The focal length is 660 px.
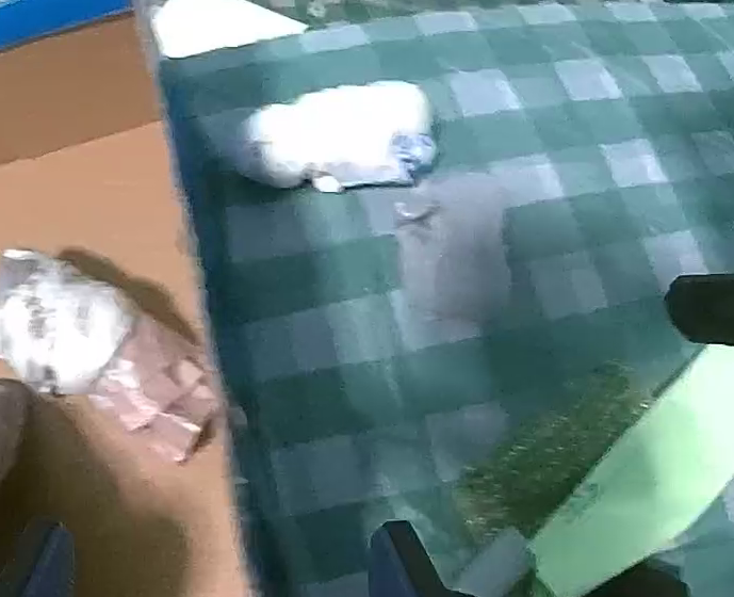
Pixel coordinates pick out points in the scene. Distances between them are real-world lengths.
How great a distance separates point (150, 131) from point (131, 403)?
0.157 meters

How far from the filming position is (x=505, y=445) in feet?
0.889

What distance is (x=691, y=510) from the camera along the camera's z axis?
25.9cm

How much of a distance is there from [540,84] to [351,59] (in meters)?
0.110

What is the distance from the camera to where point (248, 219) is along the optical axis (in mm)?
314

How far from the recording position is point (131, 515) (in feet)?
0.847

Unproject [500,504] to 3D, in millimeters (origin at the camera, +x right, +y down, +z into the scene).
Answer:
(59, 84, 263)

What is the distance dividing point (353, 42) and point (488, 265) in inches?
6.48

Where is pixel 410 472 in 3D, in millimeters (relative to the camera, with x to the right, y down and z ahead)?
(21, 75, 278)

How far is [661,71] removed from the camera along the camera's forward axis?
372 millimetres

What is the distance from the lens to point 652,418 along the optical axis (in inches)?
10.95

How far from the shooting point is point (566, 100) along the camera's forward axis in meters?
0.356

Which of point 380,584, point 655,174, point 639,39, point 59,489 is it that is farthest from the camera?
point 639,39

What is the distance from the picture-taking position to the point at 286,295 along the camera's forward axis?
30.1 centimetres

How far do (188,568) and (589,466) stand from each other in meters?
0.180

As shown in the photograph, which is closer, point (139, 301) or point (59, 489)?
point (59, 489)

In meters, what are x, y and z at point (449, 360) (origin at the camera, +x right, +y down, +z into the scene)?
(0.038, 0.028, 0.297)

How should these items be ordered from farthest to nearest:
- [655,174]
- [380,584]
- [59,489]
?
[655,174], [59,489], [380,584]

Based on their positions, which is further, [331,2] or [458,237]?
[331,2]

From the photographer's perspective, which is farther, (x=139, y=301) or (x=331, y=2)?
(x=331, y=2)

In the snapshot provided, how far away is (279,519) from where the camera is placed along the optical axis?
266mm

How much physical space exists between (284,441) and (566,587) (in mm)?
135

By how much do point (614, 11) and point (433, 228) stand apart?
0.240 metres
